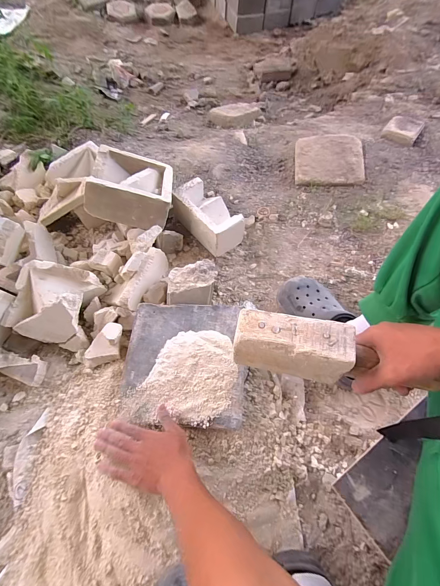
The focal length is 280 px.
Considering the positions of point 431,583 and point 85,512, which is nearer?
point 431,583

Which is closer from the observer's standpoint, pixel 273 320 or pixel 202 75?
pixel 273 320

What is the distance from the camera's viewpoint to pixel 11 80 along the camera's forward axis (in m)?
1.057

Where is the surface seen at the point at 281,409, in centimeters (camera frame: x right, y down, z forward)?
(12.5, 23.9, 58.1)

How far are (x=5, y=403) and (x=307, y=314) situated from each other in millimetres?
675

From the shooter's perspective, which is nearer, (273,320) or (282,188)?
(273,320)

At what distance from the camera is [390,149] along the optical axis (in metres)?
0.903

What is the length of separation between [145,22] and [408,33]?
1568mm

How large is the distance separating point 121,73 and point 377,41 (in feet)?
4.268

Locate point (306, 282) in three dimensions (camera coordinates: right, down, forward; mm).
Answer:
(199, -24, 652)

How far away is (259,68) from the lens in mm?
1608

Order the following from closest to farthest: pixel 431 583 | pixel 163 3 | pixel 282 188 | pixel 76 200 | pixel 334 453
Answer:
pixel 431 583
pixel 334 453
pixel 76 200
pixel 282 188
pixel 163 3

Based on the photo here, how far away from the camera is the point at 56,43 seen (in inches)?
64.50

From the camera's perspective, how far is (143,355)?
0.588 metres

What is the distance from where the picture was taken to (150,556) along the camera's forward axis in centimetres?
43.5

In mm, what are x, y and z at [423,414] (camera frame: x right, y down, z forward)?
(332, 198, 462)

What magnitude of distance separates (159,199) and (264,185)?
37.9 cm

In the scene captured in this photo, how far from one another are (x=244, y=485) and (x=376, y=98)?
143.1cm

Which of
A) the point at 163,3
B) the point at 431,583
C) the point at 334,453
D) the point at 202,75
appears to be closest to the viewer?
the point at 431,583

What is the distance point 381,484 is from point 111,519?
1.402 feet

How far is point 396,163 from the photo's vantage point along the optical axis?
0.870 meters

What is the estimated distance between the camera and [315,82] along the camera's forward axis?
4.970 ft

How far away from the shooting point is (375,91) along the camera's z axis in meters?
1.176
